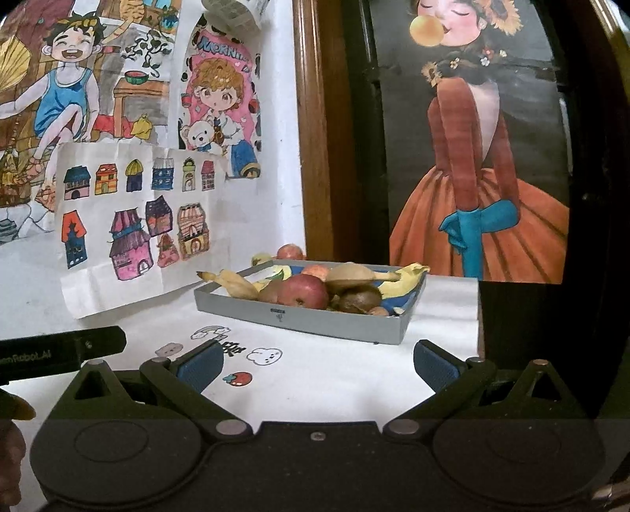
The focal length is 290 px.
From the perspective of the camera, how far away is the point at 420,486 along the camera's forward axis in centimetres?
3.8

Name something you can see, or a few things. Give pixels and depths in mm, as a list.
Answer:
- red apple (302, 291): 384 mm
- shallow grey tray (327, 319): 359 mm

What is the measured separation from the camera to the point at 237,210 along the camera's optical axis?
2.089 feet

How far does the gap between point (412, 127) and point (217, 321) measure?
30.00 inches

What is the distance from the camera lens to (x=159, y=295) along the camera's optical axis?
1.524ft

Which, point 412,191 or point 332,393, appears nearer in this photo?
point 332,393

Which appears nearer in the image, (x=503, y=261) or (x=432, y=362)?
(x=432, y=362)

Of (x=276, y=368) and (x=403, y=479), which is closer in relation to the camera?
(x=403, y=479)

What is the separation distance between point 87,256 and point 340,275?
1.224 ft

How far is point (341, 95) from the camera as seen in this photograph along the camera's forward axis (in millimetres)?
763

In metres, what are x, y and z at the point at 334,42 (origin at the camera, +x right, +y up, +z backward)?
(0.048, 0.702, -0.702)

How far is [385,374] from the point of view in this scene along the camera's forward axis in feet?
0.92

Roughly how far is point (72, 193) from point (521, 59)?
1.16 meters

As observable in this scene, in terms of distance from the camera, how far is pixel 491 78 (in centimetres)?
63.2

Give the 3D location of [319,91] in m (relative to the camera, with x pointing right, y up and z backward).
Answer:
(0.002, 0.467, -0.662)

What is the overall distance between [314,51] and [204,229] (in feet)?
1.83

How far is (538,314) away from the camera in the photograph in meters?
0.75

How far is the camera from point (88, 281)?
1.107ft
